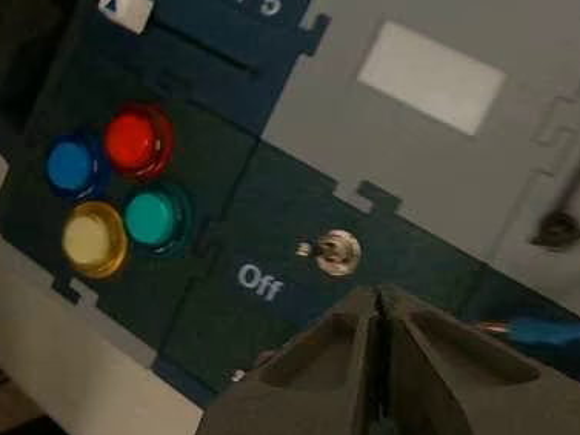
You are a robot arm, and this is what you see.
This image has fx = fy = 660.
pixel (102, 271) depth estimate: 28.4 centimeters
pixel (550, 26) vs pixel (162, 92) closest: Pixel (550, 26)
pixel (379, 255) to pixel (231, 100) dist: 8.6 centimeters
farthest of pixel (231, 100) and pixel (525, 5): Pixel (231, 100)
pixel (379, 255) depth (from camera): 23.9 centimeters
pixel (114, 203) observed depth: 28.4 centimeters
